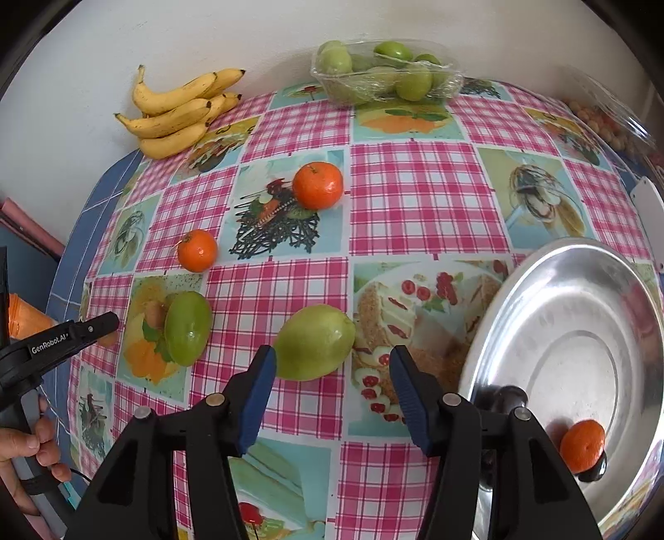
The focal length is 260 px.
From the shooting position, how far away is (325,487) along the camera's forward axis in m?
0.127

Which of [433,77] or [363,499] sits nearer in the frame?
[363,499]

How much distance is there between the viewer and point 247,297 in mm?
189

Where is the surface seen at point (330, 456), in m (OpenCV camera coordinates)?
(0.000, 0.108, 0.135)

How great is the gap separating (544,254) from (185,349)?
250mm

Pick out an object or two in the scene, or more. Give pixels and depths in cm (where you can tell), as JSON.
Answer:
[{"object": "metal bowl", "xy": [623, 299]}, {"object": "orange", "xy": [582, 445]}, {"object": "pale green fruit", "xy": [314, 342], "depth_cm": 12.2}]

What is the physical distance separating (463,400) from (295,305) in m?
0.129

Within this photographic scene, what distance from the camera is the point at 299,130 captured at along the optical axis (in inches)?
9.99

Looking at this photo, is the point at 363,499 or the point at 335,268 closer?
the point at 363,499

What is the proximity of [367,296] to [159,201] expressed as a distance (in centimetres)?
29.9

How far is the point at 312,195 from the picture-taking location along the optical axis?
181mm

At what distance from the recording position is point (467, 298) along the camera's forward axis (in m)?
0.153

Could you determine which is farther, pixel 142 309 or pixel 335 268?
pixel 142 309

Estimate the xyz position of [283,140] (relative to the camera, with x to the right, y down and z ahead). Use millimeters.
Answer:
(-53, -163, 250)

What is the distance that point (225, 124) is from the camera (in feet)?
1.025

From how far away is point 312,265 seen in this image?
0.186m

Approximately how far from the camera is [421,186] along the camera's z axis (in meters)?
0.192

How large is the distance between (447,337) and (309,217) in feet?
0.460
